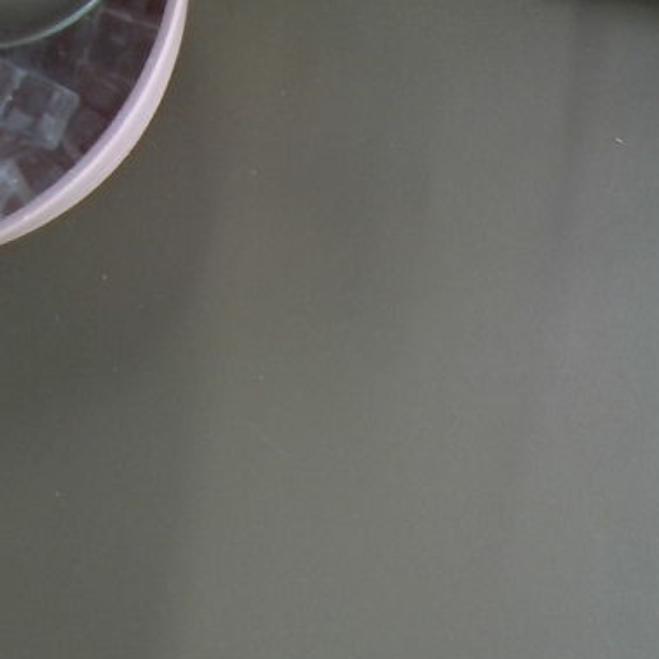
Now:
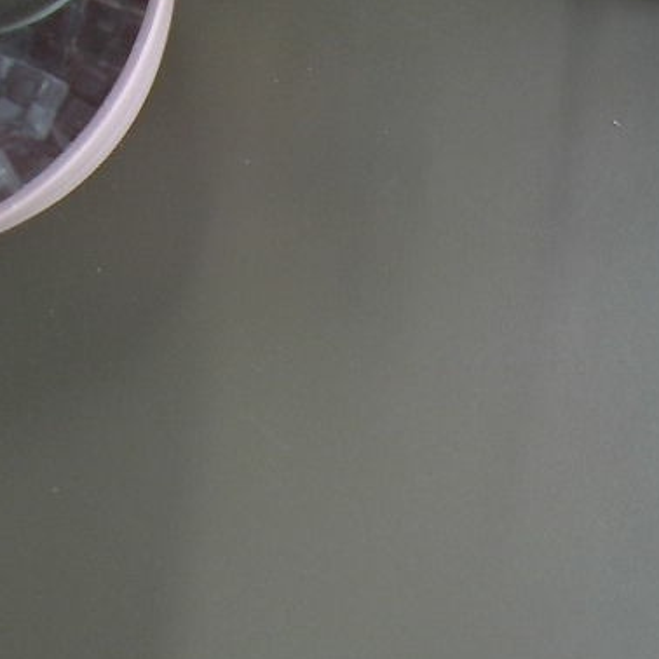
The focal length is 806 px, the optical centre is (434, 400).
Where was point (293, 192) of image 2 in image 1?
[299, 203]
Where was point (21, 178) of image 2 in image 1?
[32, 187]
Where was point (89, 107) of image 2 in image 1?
[101, 116]
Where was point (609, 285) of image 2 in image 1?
[609, 300]
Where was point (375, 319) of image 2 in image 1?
[378, 330]
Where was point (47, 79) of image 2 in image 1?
[59, 90]
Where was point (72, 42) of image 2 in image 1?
[84, 55]
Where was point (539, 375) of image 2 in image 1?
[539, 388]
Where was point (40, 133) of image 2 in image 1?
[51, 143]
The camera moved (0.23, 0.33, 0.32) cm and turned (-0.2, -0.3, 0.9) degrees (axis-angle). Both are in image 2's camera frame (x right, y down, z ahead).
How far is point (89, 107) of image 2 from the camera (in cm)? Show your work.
In image 1: (101, 116)
Lens distortion: small
With the camera's turn undone = (101, 116) rotated by (0.2, 0.3, -0.9) degrees = (101, 119)
Shift in x = 101 − 89 = 12 px
Pixels from centre = 101 − 434 = -333 px
Depth = (focal length × move right − pixels from centre × move ahead) ÷ shift = (806 × 0.23 − (-333) × 0.32) ÷ 12 = (185.38 − (-106.56)) ÷ 12 = 291.94 ÷ 12 = 24.3 cm
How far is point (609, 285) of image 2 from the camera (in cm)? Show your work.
In image 1: (609, 300)
Lens distortion: small
With the camera's turn undone = (609, 300) rotated by (0.2, 0.3, -0.9) degrees = (612, 294)
Shift in y = 294 − 285 = 9 px, too small to triangulate
Depth by eye ≈ 33.1 cm
